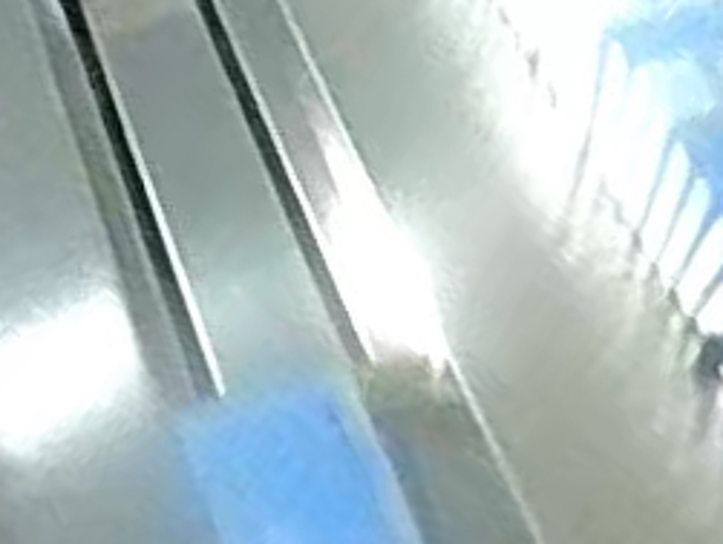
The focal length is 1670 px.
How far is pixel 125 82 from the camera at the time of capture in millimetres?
1067

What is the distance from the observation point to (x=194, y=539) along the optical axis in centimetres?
76.6

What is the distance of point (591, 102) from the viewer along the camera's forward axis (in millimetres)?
909

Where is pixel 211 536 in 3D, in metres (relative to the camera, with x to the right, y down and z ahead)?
(-0.069, 0.122, 0.765)

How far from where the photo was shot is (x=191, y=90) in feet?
3.466

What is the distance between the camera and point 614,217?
89.3cm

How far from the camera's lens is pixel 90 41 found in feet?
3.447

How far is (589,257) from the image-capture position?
3.047ft

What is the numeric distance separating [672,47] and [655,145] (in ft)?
0.162

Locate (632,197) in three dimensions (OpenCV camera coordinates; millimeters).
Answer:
(140, -39, 876)

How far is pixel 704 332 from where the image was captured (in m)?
0.818

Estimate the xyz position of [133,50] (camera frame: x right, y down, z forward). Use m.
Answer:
(-0.147, -0.143, 1.069)

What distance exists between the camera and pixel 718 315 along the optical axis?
79.9 cm
